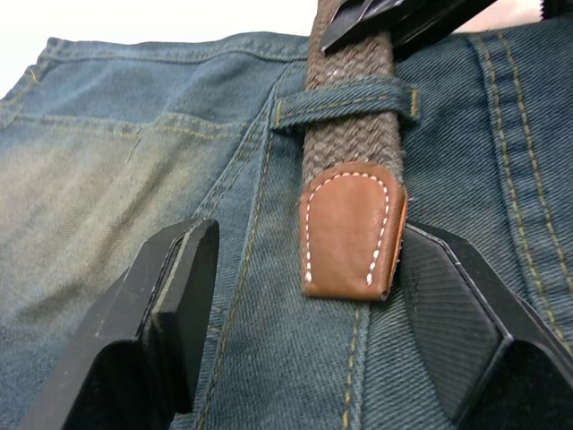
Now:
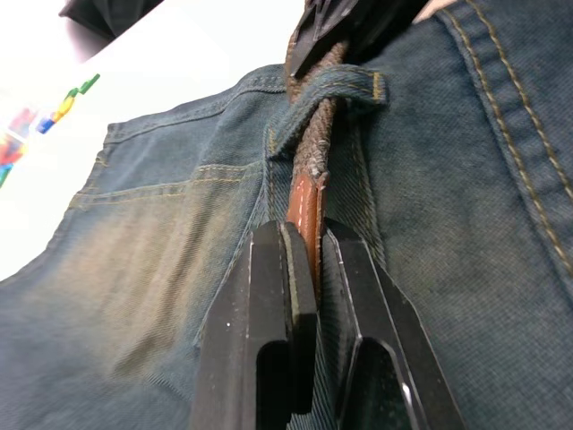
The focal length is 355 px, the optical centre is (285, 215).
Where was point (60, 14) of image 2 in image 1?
out of view
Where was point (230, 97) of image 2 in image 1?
[213, 50]
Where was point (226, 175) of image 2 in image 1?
[199, 129]
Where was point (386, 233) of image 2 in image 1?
hidden
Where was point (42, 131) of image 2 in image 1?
out of view
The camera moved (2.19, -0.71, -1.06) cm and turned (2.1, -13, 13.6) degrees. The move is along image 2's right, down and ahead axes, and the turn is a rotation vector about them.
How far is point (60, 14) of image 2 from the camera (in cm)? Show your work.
In image 1: out of view, so can't triangulate
Depth ≈ 75.0 cm
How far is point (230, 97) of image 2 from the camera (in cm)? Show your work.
In image 1: (213, 50)
Lens distortion: small
Corrected for the turn = (213, 50) rotated by (-2.1, 13, -13.6) degrees = (261, 81)
Shift in x = 261 - 230 = 31 px
Pixels from centre = 261 - 285 = -24 px
Depth = (focal length * move right - pixels from centre * move ahead) / shift = (355 * 2.19 - (-24) * (-1.06)) / 31 = (777.45 - 25.44) / 31 = 752.01 / 31 = 24.3 cm
